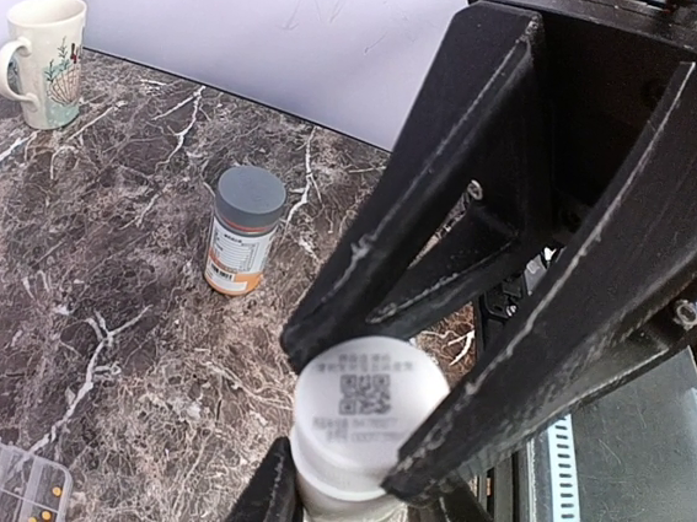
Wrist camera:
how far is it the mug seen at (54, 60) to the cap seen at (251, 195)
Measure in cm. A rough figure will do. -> 29 cm.
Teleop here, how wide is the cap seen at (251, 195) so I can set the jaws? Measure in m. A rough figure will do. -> 0.05 m.
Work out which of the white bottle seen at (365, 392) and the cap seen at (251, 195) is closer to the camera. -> The white bottle.
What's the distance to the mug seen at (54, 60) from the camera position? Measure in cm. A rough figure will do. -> 35 cm.
